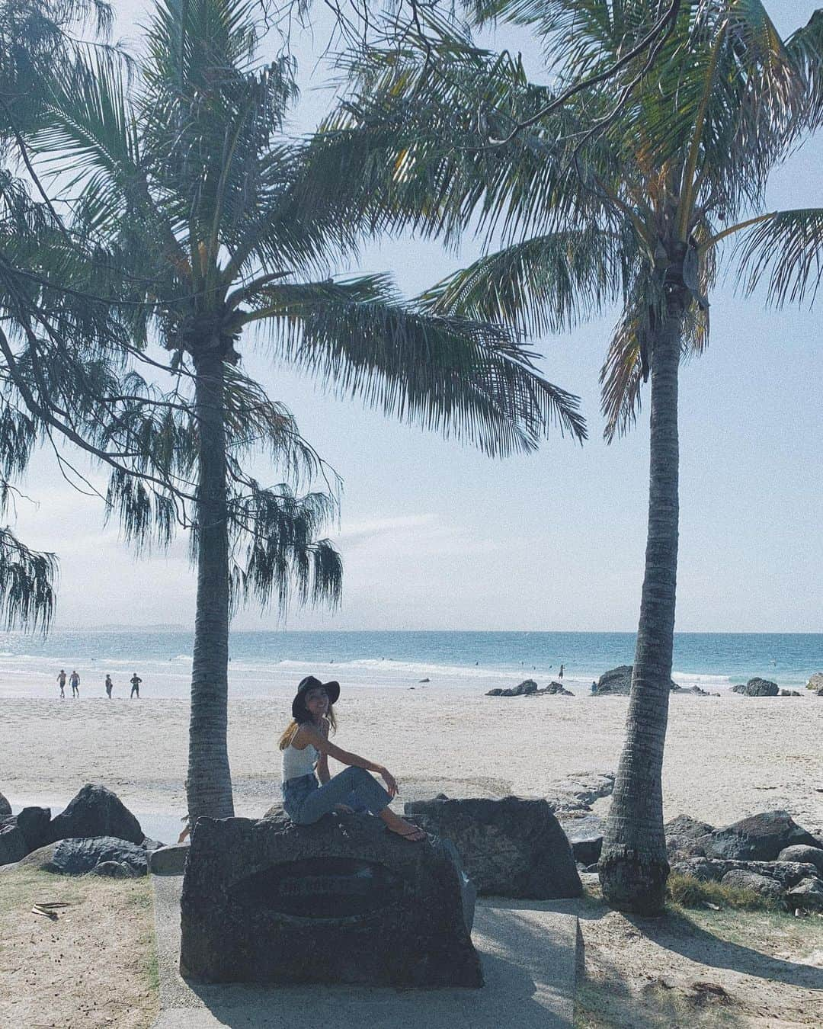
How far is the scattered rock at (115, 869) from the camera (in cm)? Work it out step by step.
Edge pixels: (91, 870), (134, 873)
True size ≈ 35.9 cm
Apparent size = √((134 - 91)² + (873 - 870)²) = 43 px
Focal length ≈ 940 px
Distance from the camera = focal length × true size / apparent size = 940 × 35.9 / 43 = 784.8 cm
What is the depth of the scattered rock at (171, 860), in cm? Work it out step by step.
Edge pixels: (147, 859), (186, 859)
True size ≈ 31.3 cm
Apparent size = 186 - 147 = 39 px
Distance from the camera = focal length × true size / apparent size = 940 × 31.3 / 39 = 754.4 cm
